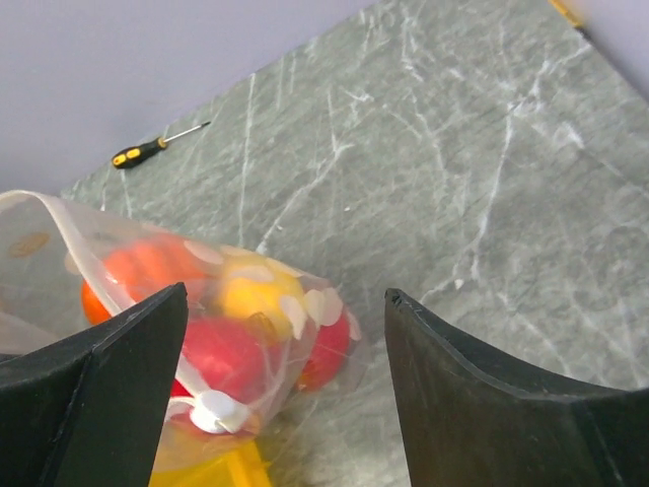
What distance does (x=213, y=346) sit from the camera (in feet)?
0.77

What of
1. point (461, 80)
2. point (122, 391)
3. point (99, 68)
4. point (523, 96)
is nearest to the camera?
point (122, 391)

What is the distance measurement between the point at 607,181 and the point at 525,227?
7.1 centimetres

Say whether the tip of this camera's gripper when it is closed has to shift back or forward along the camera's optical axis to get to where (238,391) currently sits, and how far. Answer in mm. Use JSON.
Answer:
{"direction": "forward", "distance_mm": 87}

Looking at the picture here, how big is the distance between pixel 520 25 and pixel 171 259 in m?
0.41

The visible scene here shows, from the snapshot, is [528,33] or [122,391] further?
[528,33]

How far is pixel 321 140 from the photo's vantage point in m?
0.50

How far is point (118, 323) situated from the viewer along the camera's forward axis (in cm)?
10.6

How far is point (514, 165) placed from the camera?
1.297 ft

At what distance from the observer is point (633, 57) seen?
393 millimetres

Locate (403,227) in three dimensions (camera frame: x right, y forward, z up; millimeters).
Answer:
(72, 414, 15)

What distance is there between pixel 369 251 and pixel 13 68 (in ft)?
1.59

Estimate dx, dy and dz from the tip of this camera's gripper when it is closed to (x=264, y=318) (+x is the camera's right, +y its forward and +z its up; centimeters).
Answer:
(-2.3, 11.7, -2.7)

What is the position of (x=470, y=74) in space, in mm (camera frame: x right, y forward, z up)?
(147, 454, 172)

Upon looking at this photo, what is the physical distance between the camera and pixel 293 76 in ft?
1.84

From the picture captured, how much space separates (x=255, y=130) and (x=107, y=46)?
205 millimetres

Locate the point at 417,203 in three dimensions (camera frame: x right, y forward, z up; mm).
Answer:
(86, 418, 37)

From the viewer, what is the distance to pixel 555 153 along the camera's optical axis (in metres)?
0.39

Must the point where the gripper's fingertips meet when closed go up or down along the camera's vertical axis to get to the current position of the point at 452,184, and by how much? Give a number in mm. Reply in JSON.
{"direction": "up", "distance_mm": 73}

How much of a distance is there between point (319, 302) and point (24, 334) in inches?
7.65

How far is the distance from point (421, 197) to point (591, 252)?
0.473 feet

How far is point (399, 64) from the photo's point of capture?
0.50m

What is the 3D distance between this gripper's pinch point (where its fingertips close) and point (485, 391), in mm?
89

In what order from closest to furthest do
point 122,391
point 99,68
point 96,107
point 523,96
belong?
point 122,391
point 523,96
point 99,68
point 96,107

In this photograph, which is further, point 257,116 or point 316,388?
point 257,116

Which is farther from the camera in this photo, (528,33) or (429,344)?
(528,33)

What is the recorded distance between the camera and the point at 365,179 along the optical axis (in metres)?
0.45
